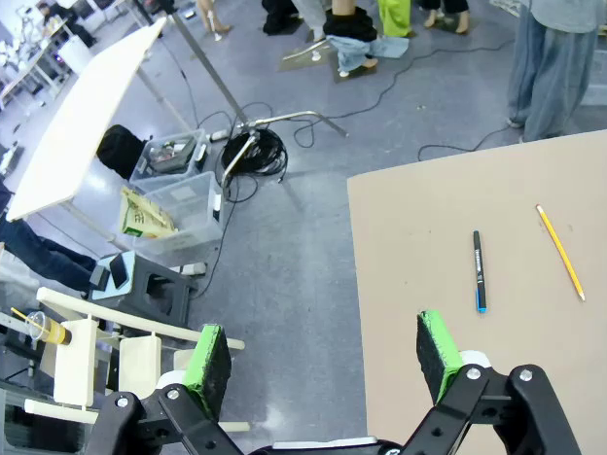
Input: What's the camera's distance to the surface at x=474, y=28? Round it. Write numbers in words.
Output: Two hundred three centimetres.
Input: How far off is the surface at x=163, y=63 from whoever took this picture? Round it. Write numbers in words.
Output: Three hundred thirty-three centimetres.
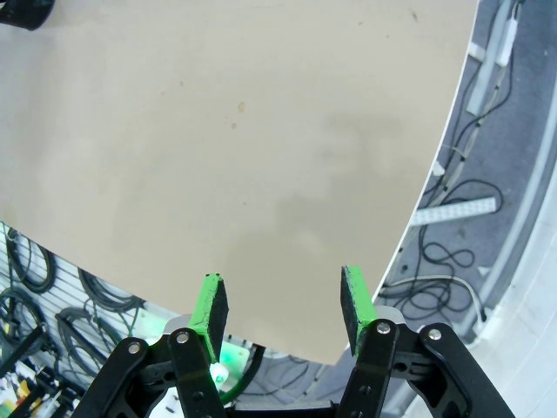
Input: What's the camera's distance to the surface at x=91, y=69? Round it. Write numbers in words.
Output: Thirty-four centimetres.
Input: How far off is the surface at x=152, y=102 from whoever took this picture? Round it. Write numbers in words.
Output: Thirty-four centimetres.
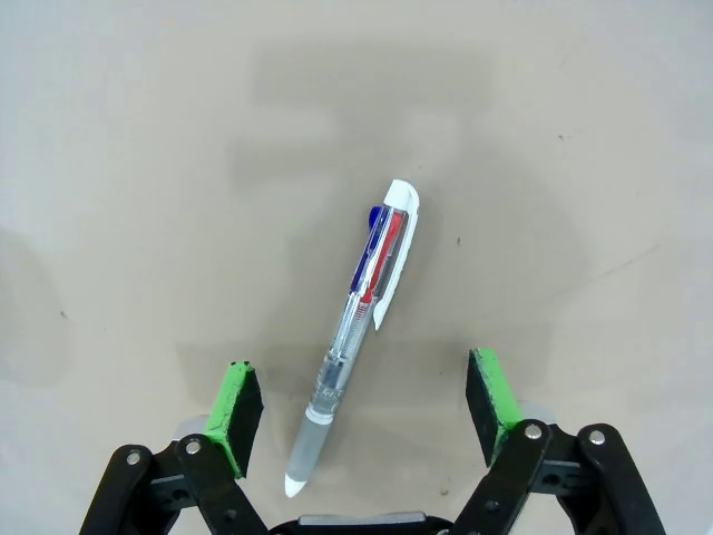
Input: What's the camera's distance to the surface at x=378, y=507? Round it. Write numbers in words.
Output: Eighteen centimetres.
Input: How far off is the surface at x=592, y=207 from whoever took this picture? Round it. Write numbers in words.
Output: Thirteen centimetres.
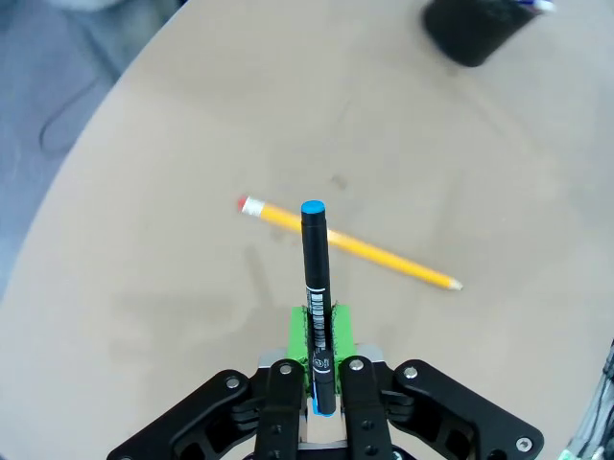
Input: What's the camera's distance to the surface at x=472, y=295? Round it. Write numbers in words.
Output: Twenty-six centimetres.
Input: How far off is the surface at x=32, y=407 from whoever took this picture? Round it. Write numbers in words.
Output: Nineteen centimetres.
